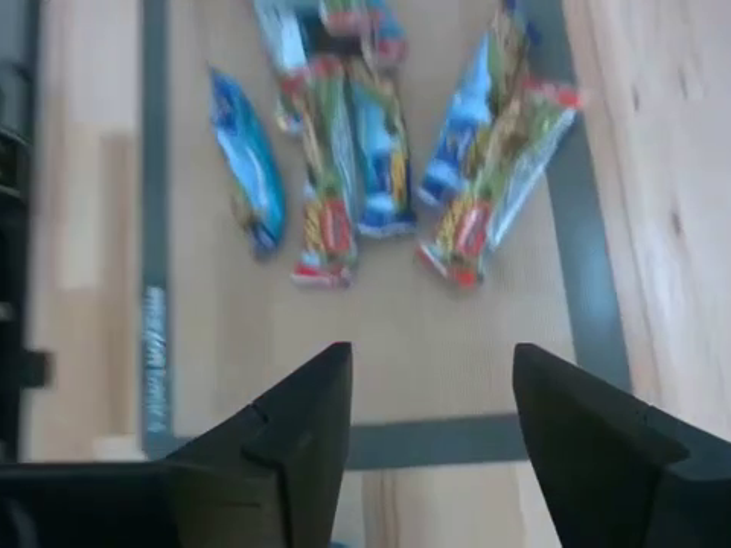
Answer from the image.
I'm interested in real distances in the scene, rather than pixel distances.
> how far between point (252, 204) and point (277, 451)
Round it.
approx. 26 cm
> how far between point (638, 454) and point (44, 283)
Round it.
approx. 40 cm
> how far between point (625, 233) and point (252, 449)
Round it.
approx. 27 cm
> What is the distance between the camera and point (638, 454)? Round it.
approx. 6 cm
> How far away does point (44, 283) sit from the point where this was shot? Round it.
approx. 36 cm
